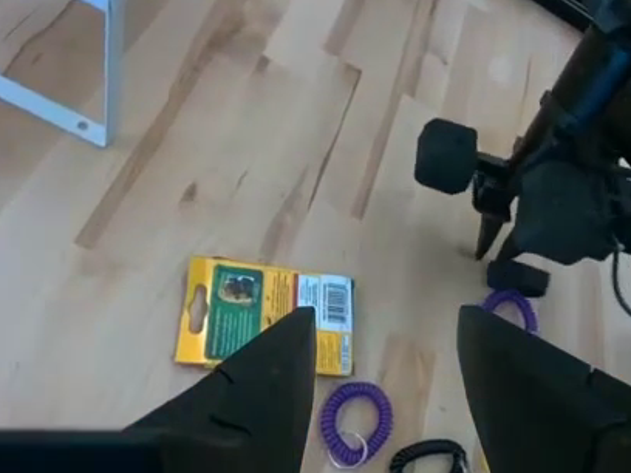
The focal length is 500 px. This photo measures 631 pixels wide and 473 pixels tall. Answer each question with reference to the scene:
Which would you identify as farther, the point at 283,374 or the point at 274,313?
the point at 274,313

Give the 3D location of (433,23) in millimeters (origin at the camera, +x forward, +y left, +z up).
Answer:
(542, -130, 234)

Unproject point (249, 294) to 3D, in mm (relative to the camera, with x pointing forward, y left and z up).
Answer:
(334, 43, -38)

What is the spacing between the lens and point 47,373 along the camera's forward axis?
0.943 ft

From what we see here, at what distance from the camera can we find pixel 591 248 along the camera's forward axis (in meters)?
0.297

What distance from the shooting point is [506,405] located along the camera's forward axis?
0.081 metres

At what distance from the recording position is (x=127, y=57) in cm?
39.1

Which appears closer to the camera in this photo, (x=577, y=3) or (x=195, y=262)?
(x=195, y=262)

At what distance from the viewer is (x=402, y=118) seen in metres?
0.466

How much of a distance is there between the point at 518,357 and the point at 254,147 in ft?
1.117

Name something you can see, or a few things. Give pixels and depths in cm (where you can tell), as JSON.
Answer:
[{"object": "black ring", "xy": [427, 469]}, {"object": "yellow-green card box", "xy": [265, 309], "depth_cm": 33.3}]

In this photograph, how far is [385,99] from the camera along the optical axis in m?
0.469

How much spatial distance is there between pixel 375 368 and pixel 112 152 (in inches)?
9.38

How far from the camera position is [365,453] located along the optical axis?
1.064ft

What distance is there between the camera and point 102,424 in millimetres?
286

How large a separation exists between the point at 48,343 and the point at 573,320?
0.411 metres

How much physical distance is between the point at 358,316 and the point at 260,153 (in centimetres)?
14.7

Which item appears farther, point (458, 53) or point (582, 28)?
point (582, 28)
